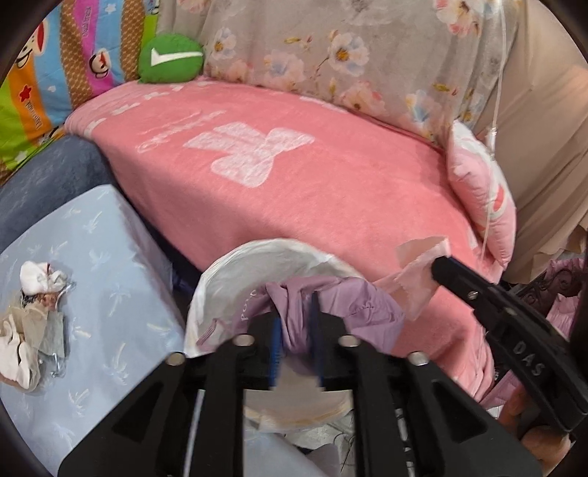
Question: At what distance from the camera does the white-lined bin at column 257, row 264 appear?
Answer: About 33.6 cm

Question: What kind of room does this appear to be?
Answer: It looks like a bedroom.

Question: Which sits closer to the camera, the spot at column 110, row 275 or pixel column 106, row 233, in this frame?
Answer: The spot at column 110, row 275

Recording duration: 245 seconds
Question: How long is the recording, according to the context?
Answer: The recording is 245 seconds long.

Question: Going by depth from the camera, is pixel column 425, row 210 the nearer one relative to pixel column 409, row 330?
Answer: No

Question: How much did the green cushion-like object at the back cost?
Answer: The photo can't show what it cost, so I can't tell.

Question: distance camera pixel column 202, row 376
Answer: About 6.4 cm

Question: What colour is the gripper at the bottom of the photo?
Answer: Black

